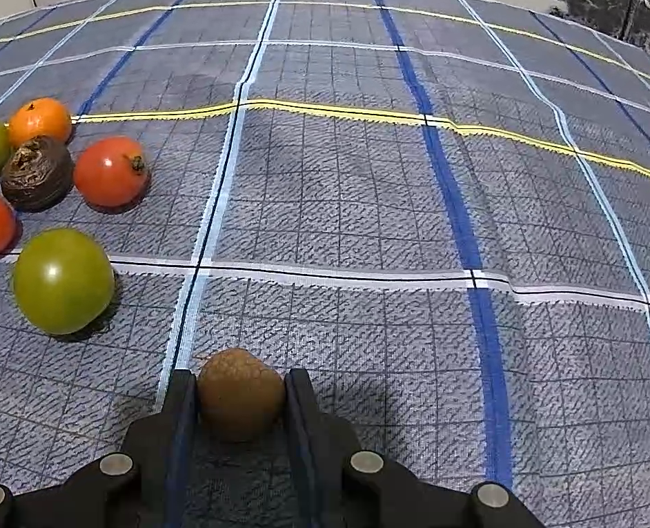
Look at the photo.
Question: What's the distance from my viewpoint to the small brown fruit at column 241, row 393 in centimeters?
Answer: I'd estimate 10.4 cm.

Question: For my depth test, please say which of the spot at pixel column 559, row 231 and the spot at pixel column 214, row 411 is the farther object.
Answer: The spot at pixel column 559, row 231 sits farther back.

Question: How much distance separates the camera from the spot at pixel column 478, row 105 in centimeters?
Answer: The depth is 23.9 cm.

